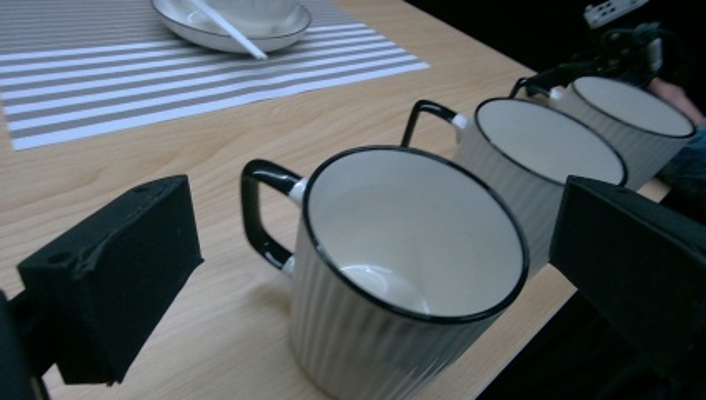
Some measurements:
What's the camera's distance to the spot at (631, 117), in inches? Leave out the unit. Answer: 10.3
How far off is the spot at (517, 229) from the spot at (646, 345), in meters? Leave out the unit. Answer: 0.085
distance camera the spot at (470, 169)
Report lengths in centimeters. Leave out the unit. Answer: 20.3
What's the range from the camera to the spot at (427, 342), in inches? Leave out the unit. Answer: 4.6
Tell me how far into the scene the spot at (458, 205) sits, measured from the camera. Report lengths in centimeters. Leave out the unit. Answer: 17.2
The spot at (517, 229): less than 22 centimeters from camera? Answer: Yep.
